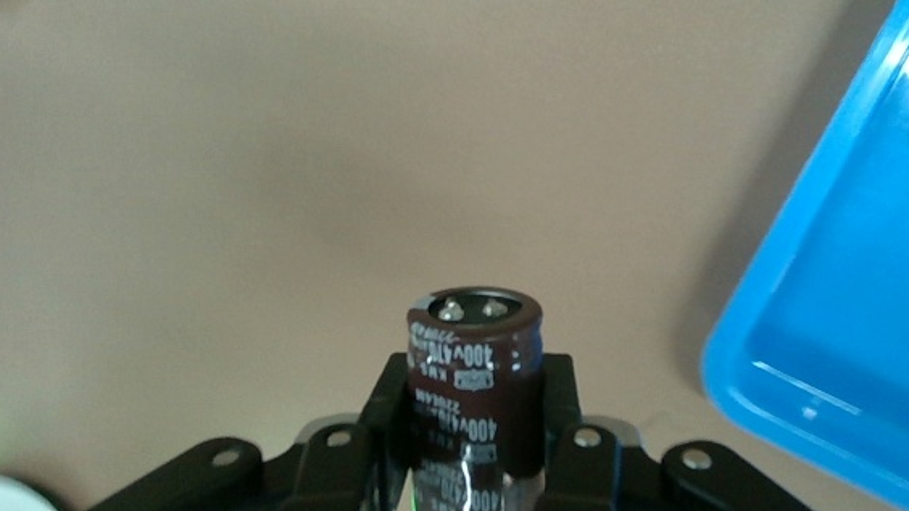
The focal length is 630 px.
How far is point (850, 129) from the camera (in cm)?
27.7
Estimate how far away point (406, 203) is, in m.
0.36
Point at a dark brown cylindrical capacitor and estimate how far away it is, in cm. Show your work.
Position in the image: (474, 337)
Edge pixels: (415, 420), (542, 420)
Size in the image = 542 − 415 = 127 px
Actual size ≈ 2.7 cm
Depth = focal length × actual size ÷ size in the image = 630 × 2.7 ÷ 127 = 13.4 cm
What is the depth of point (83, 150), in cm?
40.7
